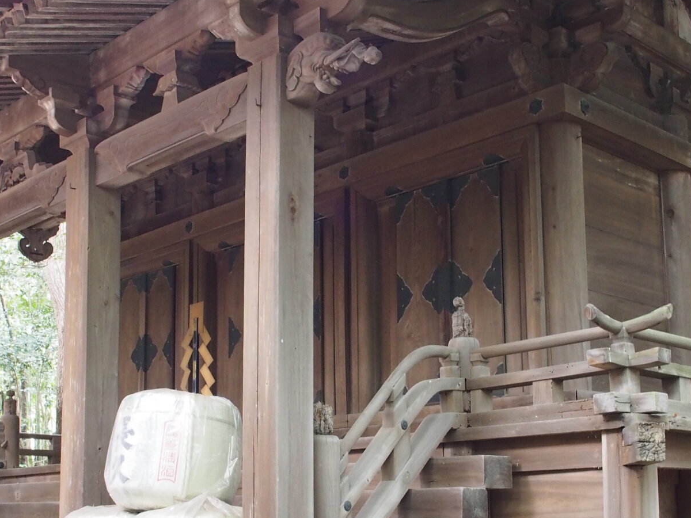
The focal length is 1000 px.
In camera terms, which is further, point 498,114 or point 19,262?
point 19,262

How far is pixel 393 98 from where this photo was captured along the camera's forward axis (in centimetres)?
733

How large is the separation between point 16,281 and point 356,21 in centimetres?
1744

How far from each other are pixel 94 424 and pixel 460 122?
305cm

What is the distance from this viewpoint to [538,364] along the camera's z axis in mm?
6317

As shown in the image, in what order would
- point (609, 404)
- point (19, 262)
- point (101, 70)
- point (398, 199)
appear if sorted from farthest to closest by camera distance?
1. point (19, 262)
2. point (398, 199)
3. point (101, 70)
4. point (609, 404)

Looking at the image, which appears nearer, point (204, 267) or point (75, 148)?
point (75, 148)

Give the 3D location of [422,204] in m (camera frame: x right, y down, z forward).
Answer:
(0.54, -0.37, 7.13)

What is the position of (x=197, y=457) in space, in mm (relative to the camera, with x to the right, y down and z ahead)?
(-733, 986, 4893)

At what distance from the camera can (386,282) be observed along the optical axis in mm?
7271

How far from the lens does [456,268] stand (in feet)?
22.4

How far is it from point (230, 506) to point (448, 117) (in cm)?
325

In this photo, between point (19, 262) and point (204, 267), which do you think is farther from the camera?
point (19, 262)

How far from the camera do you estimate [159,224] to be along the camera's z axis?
9164 mm

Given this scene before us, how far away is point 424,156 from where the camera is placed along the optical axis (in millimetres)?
6981

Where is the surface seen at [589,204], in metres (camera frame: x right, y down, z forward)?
(1.60, -0.34, 6.67)

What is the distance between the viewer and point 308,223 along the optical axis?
15.8 feet

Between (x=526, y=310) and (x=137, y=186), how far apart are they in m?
4.44

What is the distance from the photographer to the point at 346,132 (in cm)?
751

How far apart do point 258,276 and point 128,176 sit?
5.43 ft

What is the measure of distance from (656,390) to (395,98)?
2.73 metres

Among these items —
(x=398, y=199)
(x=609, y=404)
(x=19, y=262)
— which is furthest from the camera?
(x=19, y=262)

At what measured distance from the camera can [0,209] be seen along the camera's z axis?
23.0 ft
